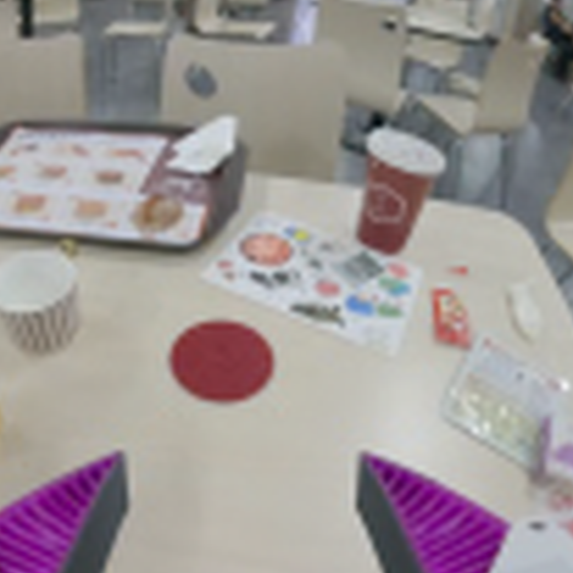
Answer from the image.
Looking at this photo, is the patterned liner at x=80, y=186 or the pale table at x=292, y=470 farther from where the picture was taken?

The patterned liner.

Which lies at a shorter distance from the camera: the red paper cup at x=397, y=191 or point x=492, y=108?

The red paper cup at x=397, y=191.

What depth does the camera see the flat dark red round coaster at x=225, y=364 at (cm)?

About 41.3 cm.

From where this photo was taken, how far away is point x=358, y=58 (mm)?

About 1676 mm.

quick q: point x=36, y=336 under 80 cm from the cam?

Yes.

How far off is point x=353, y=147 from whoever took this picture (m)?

About 2.416 m.

